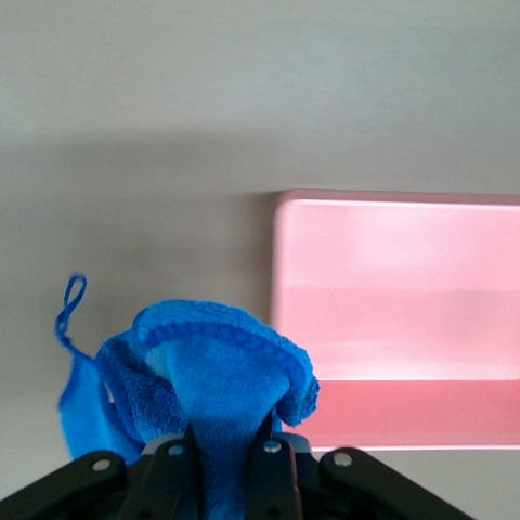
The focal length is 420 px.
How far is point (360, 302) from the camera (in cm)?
45.3
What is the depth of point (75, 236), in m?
0.419
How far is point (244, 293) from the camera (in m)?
0.445
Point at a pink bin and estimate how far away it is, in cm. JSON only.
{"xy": [445, 313], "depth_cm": 46.3}
